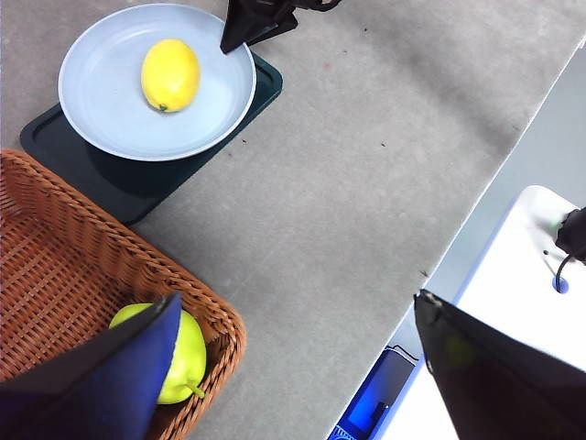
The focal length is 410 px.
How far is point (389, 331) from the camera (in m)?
0.407
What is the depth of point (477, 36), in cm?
59.3
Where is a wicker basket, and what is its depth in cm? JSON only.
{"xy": [55, 266], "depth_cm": 38.4}
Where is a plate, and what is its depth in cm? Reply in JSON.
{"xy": [111, 128], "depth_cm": 44.6}
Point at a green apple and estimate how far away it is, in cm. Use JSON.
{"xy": [193, 352], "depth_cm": 30.8}
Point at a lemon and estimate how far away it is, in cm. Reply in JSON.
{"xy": [171, 74], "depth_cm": 43.1}
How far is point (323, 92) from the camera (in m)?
0.519
